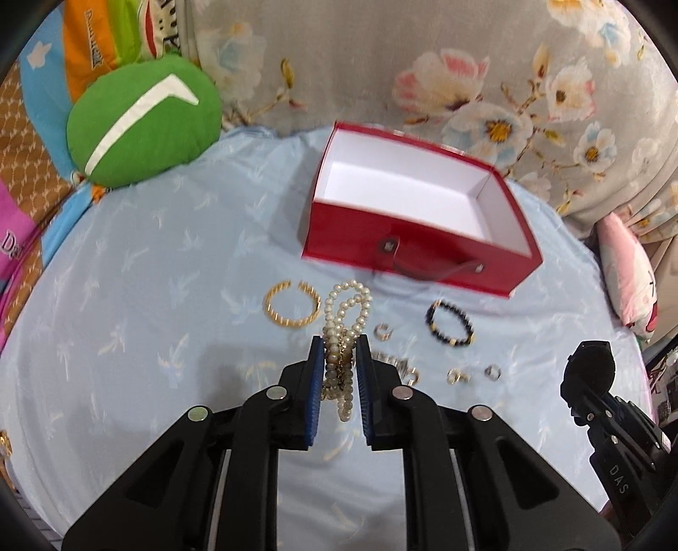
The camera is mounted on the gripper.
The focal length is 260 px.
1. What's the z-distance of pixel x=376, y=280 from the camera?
Approximately 32.6 centimeters.
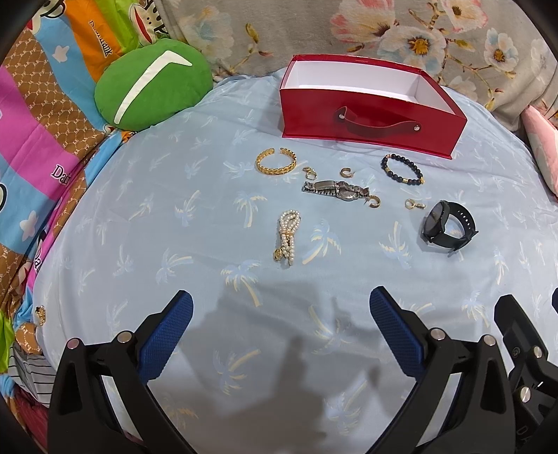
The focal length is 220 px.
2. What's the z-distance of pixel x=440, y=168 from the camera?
Approximately 28.3 centimeters.
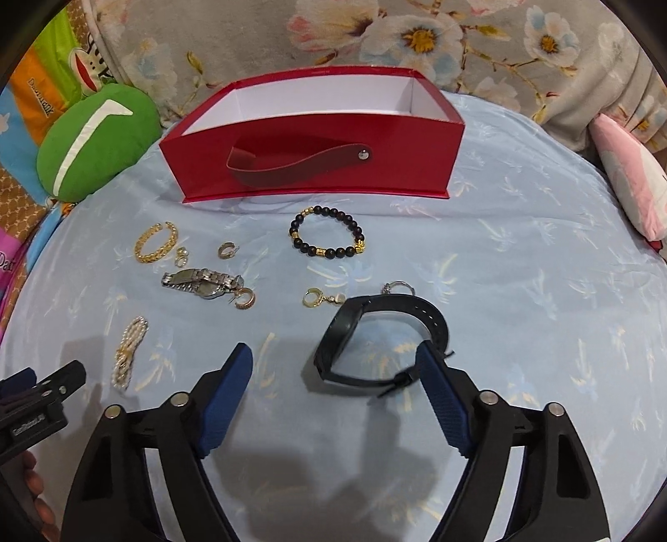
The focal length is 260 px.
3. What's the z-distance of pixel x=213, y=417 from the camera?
Approximately 6.9 centimeters.
